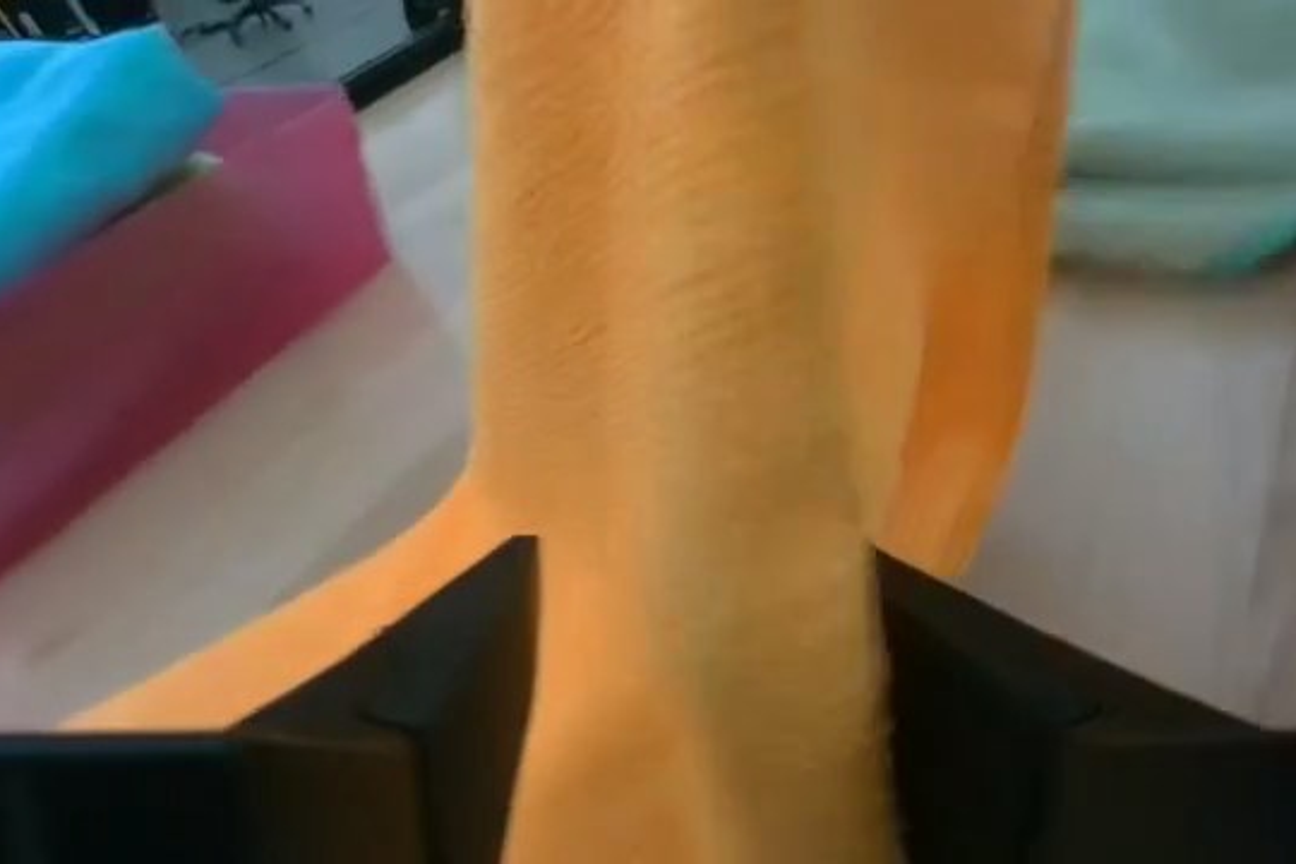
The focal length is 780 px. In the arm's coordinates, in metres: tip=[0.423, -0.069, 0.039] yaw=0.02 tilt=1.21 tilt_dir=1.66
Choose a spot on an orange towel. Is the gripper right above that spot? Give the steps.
Orange towel: pixel (704, 603)
Spot straight below the gripper: (685, 574)
Error right in the image: about 0.003 m
Error up in the image: about -0.015 m
Image right, in the arm's axes = (cos(yaw), sin(yaw)) = (cos(0.02), sin(0.02)) = (1.000, 0.020)
Image up, in the arm's axes = (-sin(yaw), cos(yaw)) = (-0.020, 1.000)
Move = error right * image right + error up * image up = 0.003 * (1.000, 0.020) + (-0.015) * (-0.020, 1.000) = (0.003, -0.015) m
Target = tip + move = (0.423, -0.069) + (0.003, -0.015) = (0.426, -0.084) m
Length of the move = sqrt(0.003^2 + (-0.015)^2) = 0.015 m
Lined up (within 0.02 m)? 0.015 < 0.02, so yes
